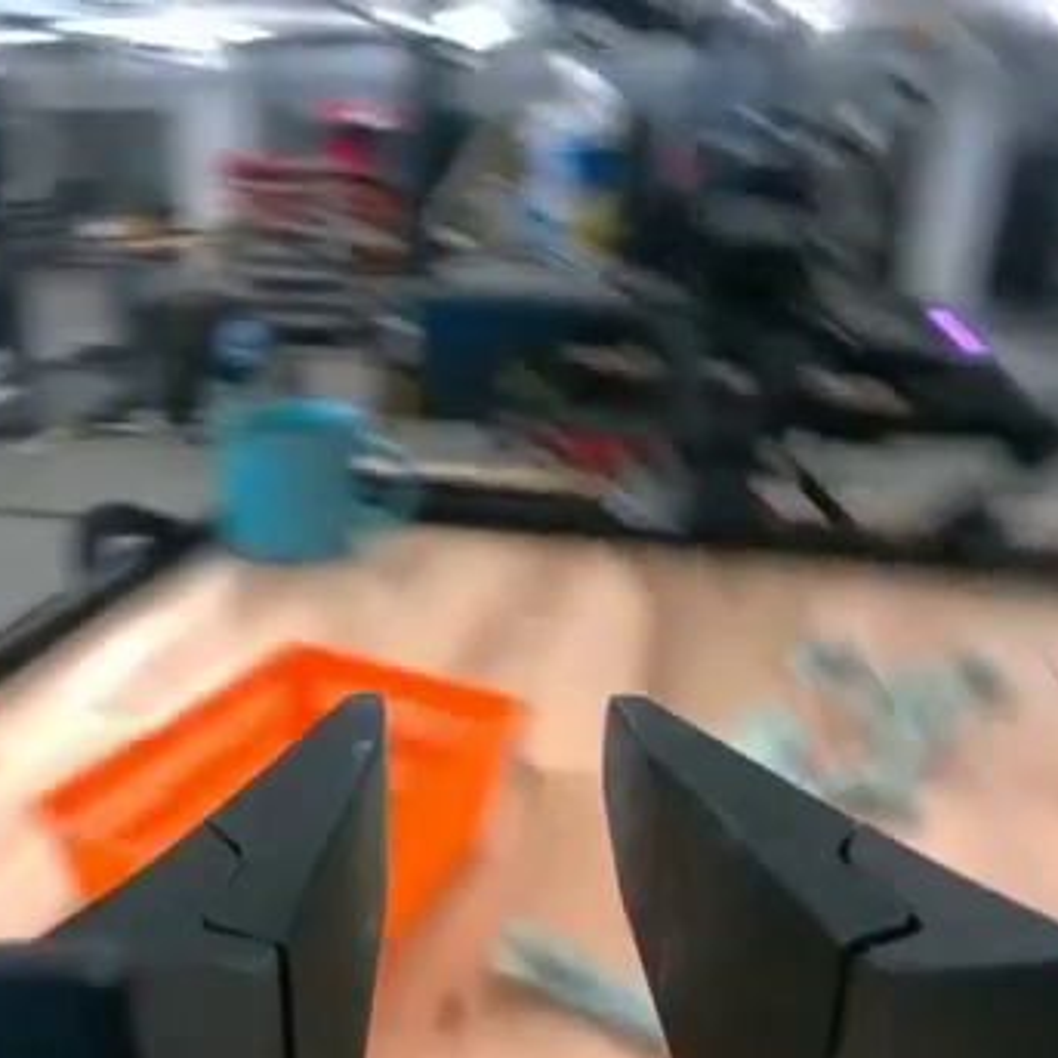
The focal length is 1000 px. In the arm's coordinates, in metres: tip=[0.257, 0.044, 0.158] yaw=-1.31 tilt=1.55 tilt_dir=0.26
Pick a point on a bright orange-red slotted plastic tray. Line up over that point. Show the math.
Bright orange-red slotted plastic tray: at (143, 797)
Where the gripper would land: below the picture
Offset right in the picture ≈ -0.093 m
Offset up in the picture ≈ 0.167 m
Picture right, in the arm's axes = (cos(yaw), sin(yaw)) = (cos(-1.31), sin(-1.31)) = (0.258, -0.966)
Picture up, in the arm's axes = (-sin(yaw), cos(yaw)) = (0.966, 0.258)
Move = offset right × picture right + offset up × picture up = -0.093 × (0.258, -0.966) + 0.167 × (0.966, 0.258) = (0.137, 0.133) m
New position = tip + move = (0.257, 0.044) + (0.137, 0.133) = (0.394, 0.177) m
Distance to move = √(0.137² + 0.133²) = 0.191 m
Already lined up (within 0.02 m)? 0.191 ≥ 0.02, so no
